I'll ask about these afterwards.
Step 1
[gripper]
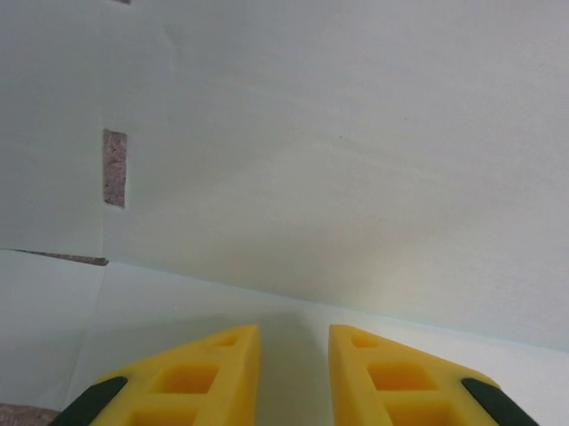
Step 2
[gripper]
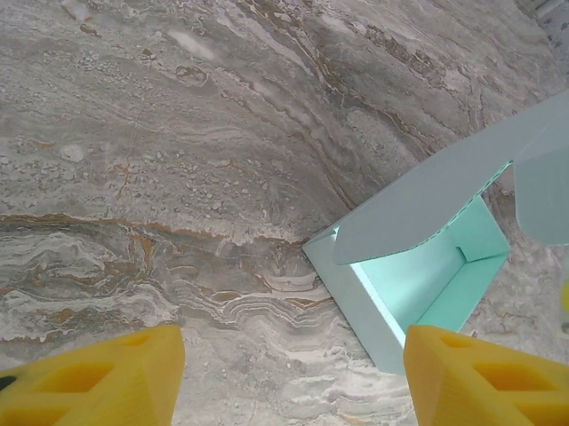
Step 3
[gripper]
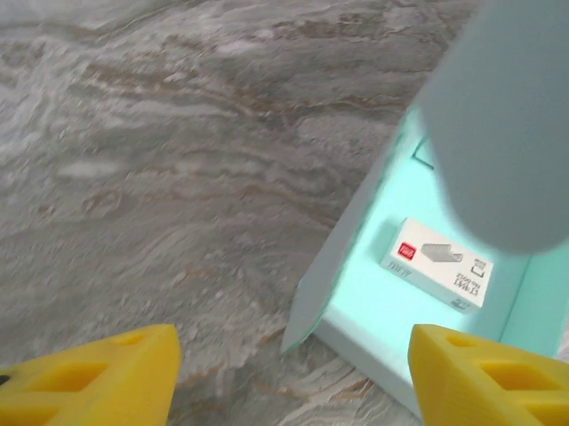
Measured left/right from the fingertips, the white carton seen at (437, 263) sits 0.08 m to the right.
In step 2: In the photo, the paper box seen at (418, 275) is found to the right of the gripper.
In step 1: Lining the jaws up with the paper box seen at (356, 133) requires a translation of 0.01 m to the right and 0.05 m up.
